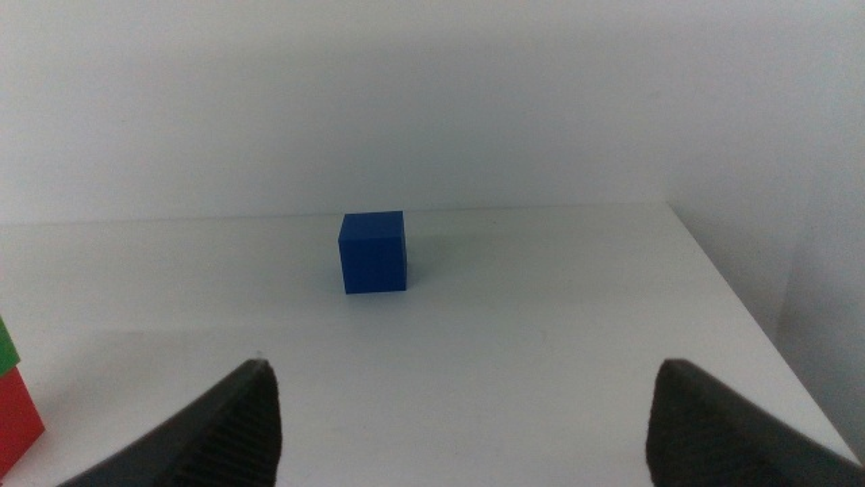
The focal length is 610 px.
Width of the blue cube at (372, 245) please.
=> 5.1 cm
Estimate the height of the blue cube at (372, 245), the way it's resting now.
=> 5.5 cm
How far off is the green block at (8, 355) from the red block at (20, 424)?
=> 4.6 cm
